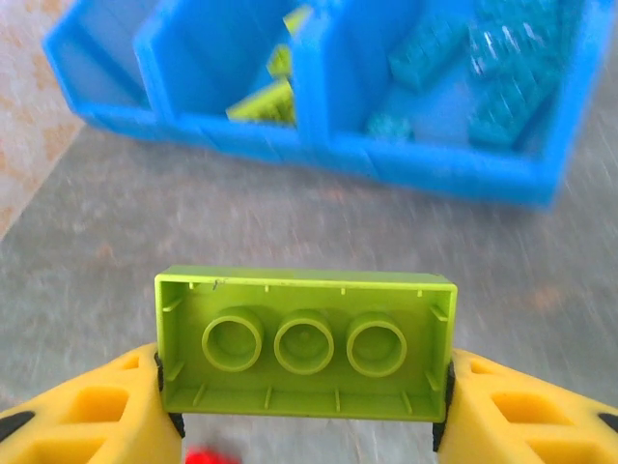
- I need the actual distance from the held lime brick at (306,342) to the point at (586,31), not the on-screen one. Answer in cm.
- 19cm
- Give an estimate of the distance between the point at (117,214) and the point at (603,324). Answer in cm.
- 42cm
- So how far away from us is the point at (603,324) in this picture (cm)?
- 21cm
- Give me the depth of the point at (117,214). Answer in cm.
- 39cm
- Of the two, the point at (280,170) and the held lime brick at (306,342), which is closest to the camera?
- The held lime brick at (306,342)
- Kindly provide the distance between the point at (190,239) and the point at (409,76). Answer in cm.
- 24cm
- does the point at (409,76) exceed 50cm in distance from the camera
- Nope
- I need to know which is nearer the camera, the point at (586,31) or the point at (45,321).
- The point at (586,31)
